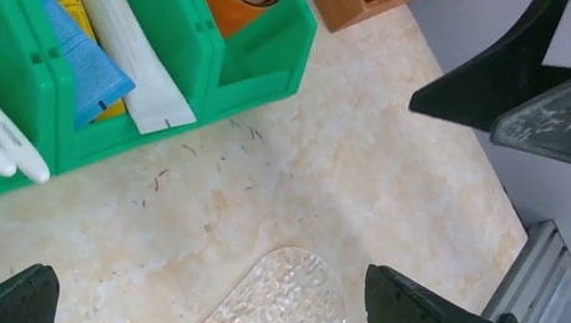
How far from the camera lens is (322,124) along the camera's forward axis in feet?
1.81

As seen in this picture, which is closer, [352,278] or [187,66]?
[187,66]

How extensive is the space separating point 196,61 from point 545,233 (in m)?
0.63

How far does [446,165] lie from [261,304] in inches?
13.77

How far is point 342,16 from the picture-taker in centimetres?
59.4

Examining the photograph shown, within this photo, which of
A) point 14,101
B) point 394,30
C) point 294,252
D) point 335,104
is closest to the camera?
point 14,101

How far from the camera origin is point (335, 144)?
55.7cm

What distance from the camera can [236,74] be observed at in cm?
49.4

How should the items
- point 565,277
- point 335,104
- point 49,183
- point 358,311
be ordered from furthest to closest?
point 565,277, point 335,104, point 358,311, point 49,183

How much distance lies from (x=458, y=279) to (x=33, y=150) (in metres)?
0.50

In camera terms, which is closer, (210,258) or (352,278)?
(210,258)

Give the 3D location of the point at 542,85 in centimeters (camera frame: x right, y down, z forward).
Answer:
(16.3, -4.8, 37.6)

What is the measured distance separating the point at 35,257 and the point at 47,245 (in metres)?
0.01

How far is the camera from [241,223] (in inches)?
17.46

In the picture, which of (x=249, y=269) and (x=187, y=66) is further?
(x=249, y=269)

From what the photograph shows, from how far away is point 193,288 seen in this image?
39.4 cm

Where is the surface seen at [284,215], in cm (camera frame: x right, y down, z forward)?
(-0.2, 4.8, 48.1)

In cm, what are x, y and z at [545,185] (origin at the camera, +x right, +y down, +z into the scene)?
(36.3, 3.6, 81.7)

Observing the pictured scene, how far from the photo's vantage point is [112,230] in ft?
1.19

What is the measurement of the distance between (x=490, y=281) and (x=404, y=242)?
163 mm

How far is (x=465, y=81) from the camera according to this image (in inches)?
14.44

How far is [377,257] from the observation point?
0.55m

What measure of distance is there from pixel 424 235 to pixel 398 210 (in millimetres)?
46
